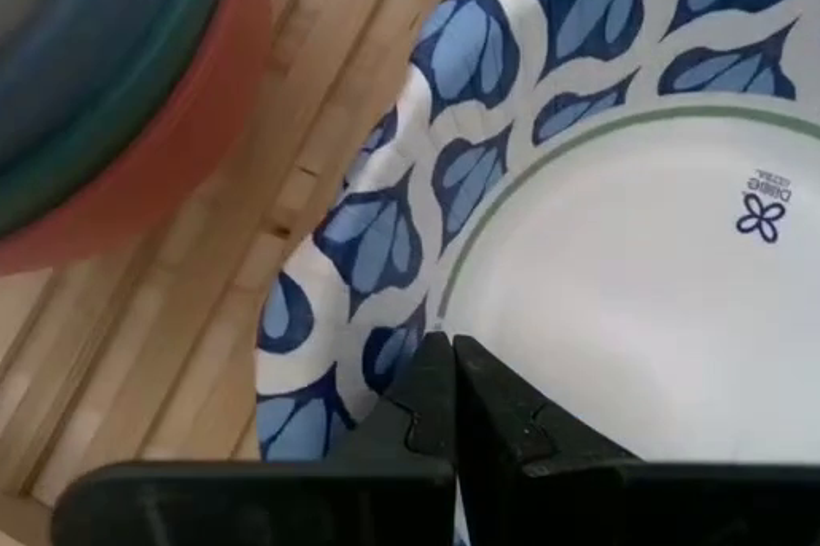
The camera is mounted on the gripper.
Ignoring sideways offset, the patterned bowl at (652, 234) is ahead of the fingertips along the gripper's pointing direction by 4 cm.
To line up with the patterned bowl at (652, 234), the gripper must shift right.
